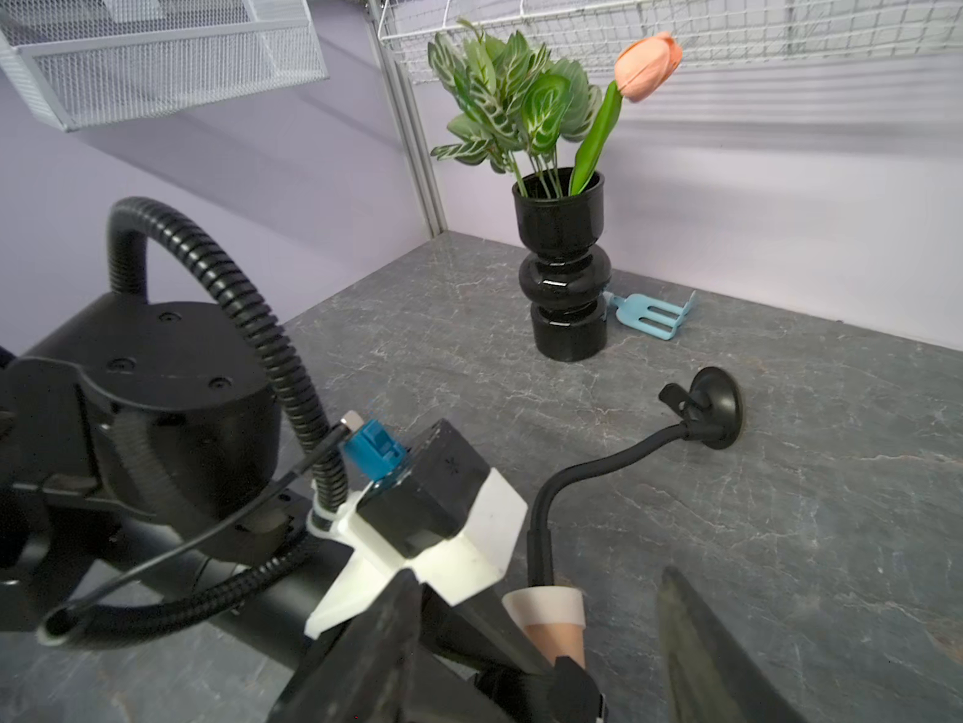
(1) The black vase at (563, 287) is to the right of the end effector, true?
Solution: yes
(2) How far away is the suction cup at (717, 406) from the hand's fingertips, in millimetres?
Solution: Approximately 305 millimeters.
(3) Does the TCP fall short of the black vase at (563, 287) after 800 millimeters along its heading?
Solution: no
